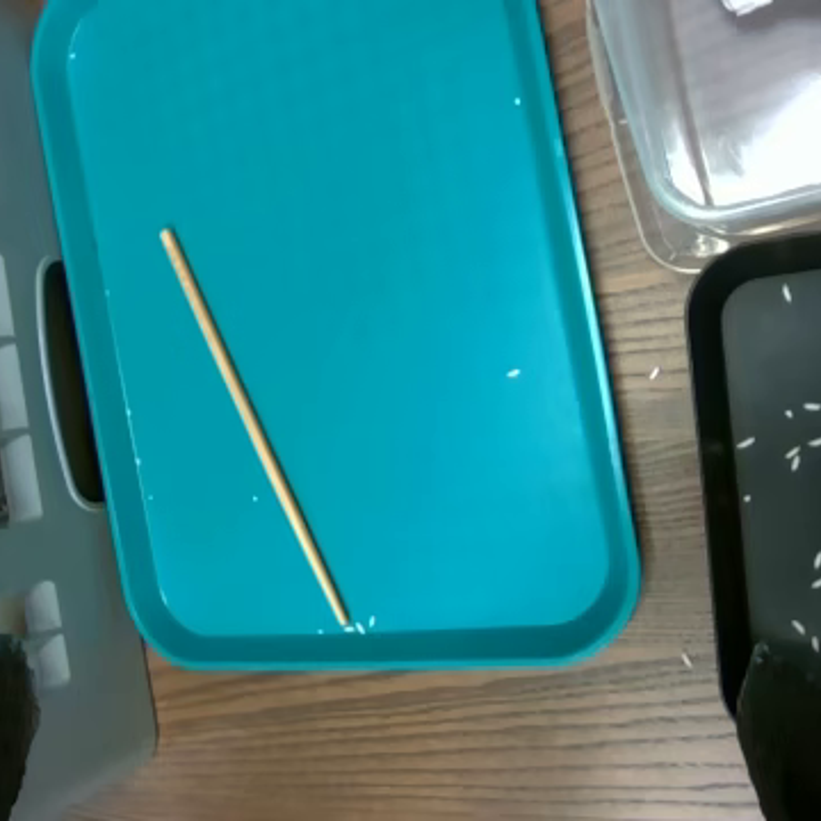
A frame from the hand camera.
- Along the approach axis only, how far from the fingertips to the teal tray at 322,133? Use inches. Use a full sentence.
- Measured along the approach axis, the fingertips are short of the teal tray at 322,133 by 12.7 inches.
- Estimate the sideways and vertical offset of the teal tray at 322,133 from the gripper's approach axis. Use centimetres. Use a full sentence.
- To center the teal tray at 322,133 on the tool axis, the gripper moves 3.3 centimetres left and 4.2 centimetres up.
